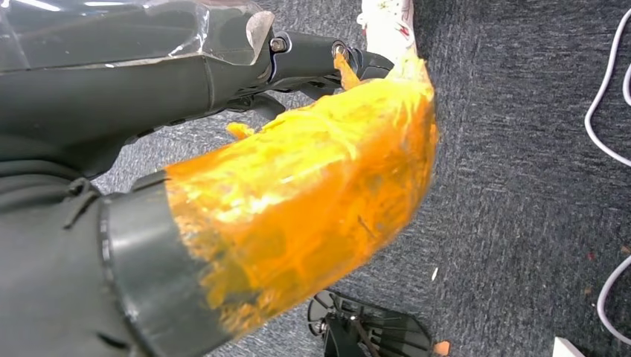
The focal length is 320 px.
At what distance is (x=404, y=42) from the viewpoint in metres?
0.61

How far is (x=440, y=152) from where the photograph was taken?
2.046 ft

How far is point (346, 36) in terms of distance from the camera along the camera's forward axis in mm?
745
